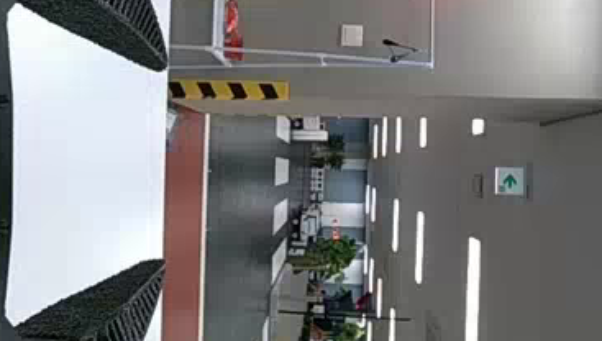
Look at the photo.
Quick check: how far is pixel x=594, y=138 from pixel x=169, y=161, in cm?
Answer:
273 centimetres
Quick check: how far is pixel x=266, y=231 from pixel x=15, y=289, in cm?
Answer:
589 centimetres
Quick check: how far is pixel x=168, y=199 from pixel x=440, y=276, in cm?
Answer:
417 centimetres
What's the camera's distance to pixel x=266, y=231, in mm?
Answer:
6124 millimetres
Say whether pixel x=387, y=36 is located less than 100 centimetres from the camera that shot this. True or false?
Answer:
false
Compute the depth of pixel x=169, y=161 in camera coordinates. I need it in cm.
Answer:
244 centimetres
